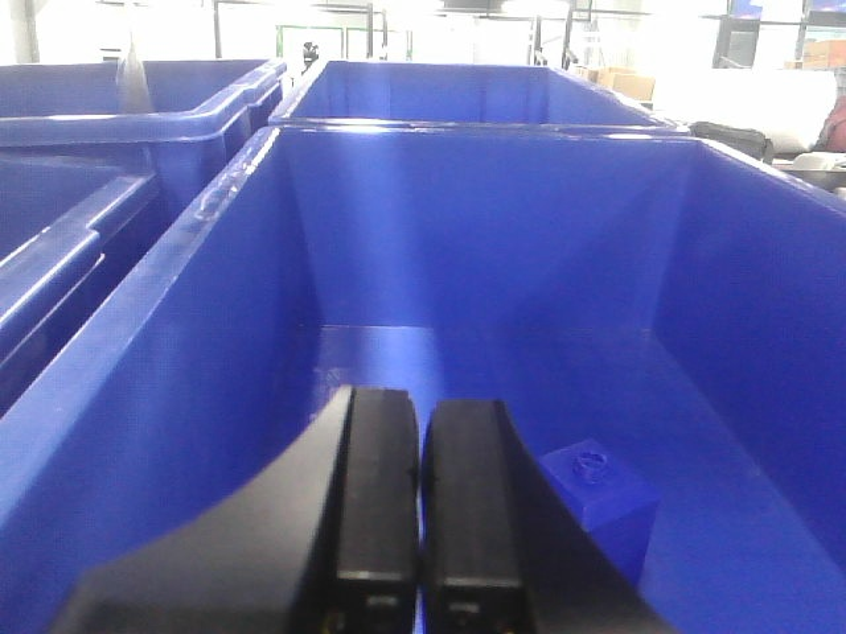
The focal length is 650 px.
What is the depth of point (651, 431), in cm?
44.4
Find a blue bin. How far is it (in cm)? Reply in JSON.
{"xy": [339, 91], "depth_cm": 88.9}
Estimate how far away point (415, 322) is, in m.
0.570
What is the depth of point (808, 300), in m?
0.376
